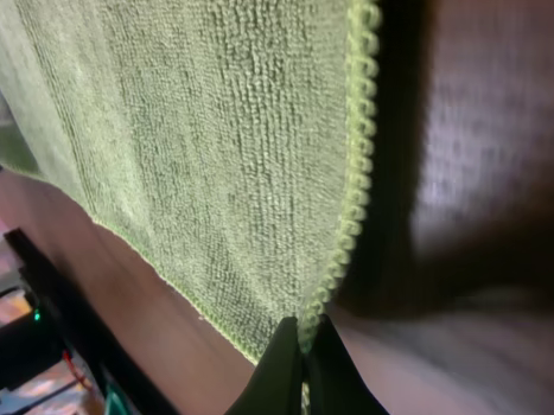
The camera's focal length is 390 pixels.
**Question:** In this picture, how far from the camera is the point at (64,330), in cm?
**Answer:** approximately 39.8 cm

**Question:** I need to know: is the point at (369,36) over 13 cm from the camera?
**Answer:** no

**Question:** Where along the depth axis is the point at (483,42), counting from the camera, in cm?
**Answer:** approximately 4.9 cm

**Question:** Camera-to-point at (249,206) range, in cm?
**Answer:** approximately 10.2 cm

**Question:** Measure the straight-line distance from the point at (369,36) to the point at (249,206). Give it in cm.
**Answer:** approximately 5.5 cm

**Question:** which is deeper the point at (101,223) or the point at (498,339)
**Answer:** the point at (101,223)

